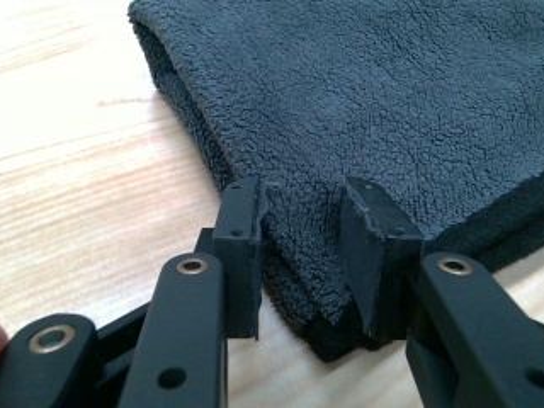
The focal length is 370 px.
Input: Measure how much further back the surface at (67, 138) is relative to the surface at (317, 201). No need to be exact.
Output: 0.04 m.
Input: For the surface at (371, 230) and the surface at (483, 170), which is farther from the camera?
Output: The surface at (483, 170).
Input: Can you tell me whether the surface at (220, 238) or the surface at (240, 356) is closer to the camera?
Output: The surface at (220, 238).
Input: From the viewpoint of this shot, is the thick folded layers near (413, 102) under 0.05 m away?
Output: No.
